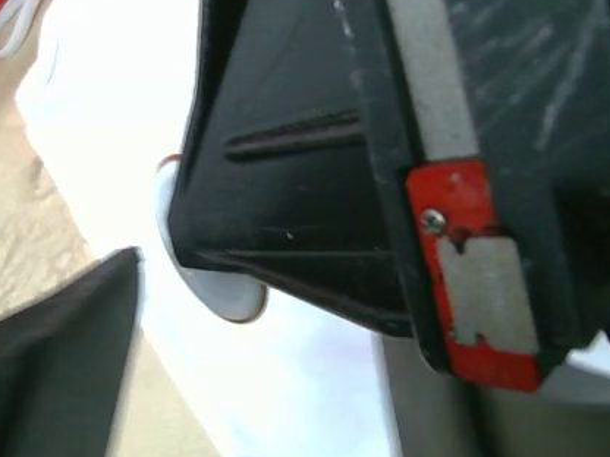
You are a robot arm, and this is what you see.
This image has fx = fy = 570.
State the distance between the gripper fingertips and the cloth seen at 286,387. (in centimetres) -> 13.0 centimetres
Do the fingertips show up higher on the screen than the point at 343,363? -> yes
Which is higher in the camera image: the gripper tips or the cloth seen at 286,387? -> the gripper tips
